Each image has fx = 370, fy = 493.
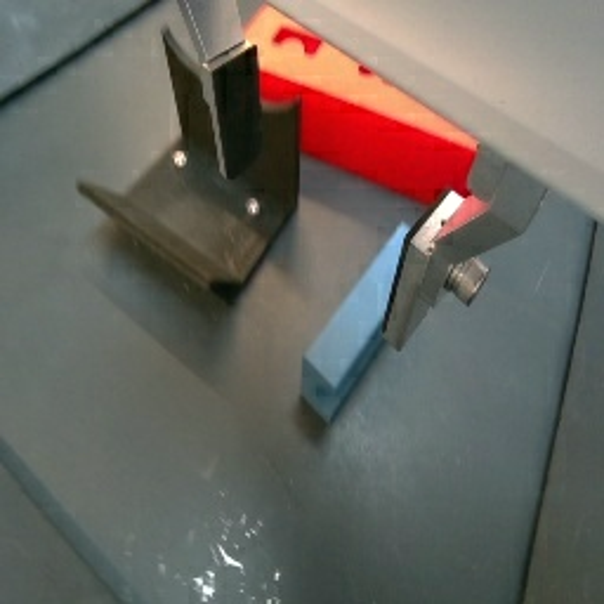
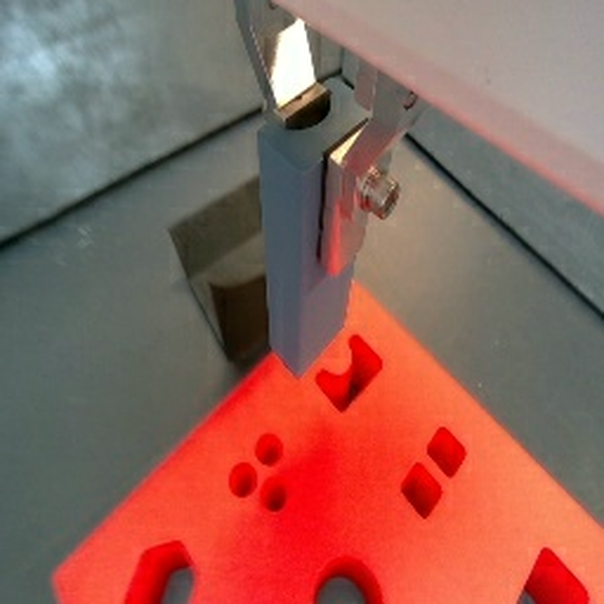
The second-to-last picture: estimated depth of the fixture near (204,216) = 284 mm
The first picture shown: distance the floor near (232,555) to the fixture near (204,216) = 180 mm
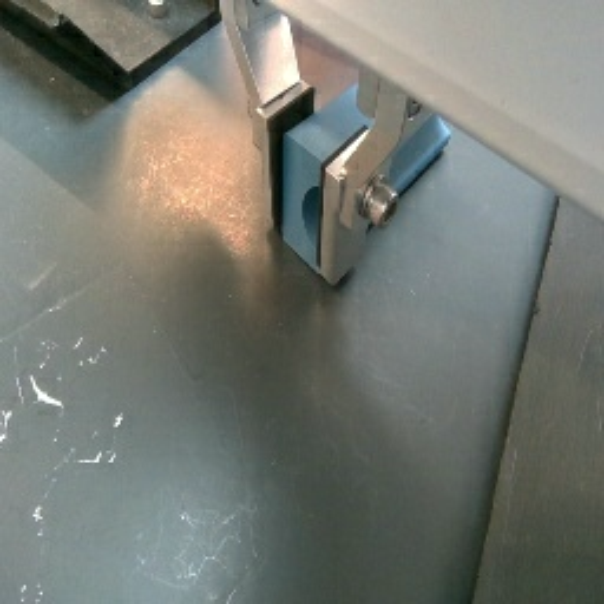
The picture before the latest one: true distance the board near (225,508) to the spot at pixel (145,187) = 309 mm
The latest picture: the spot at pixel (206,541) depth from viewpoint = 103 mm
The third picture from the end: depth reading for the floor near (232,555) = 191 mm
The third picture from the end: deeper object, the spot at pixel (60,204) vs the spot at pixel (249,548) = the spot at pixel (60,204)
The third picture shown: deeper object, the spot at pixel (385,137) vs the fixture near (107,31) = the fixture near (107,31)
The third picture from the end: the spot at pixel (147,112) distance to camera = 348 mm
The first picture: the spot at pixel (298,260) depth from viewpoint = 275 mm
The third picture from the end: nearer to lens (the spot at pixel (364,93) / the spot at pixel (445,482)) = the spot at pixel (445,482)
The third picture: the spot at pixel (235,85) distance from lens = 200 mm
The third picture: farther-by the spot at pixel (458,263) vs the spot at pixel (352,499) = 47 mm
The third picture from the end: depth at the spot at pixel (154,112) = 348 mm
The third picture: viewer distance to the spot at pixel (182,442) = 115 mm
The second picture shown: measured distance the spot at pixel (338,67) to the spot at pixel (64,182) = 365 mm
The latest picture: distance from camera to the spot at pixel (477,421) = 127 mm
